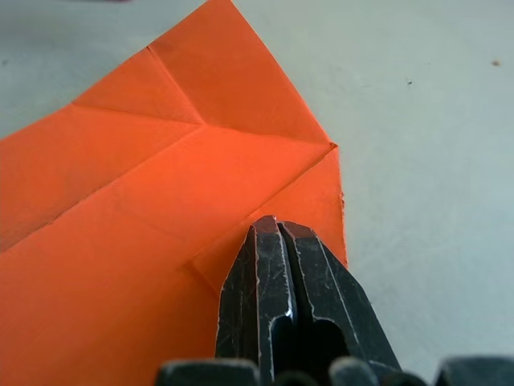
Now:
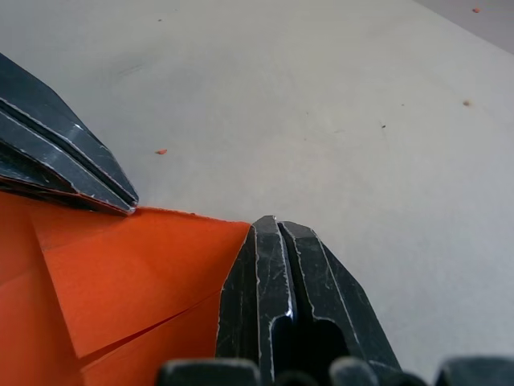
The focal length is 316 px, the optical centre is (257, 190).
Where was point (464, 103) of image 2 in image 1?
[493, 63]
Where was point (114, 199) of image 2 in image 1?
moved
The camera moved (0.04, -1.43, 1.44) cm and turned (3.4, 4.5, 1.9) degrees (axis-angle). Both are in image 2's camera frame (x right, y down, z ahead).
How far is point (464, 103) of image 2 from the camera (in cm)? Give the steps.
Same point in image 1: (493, 63)
Lens distortion: small
With the camera's turn undone = (493, 63) rotated by (-3.4, -4.5, -1.9) degrees = (448, 83)
Parallax in y = 83 - 103 = -20 px
Pixels from centre = 83 - 190 = -107 px
Depth = (focal length · move down - pixels from centre · move ahead) / parallax = (316 · (-1.43) - (-107) · 1.44) / (-20) = (-451.88 - (-154.08)) / (-20) = -297.8 / (-20) = 14.9 cm
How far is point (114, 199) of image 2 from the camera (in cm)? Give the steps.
Same point in image 1: it moved, so can't triangulate
Depth by eye ≈ 9.9 cm
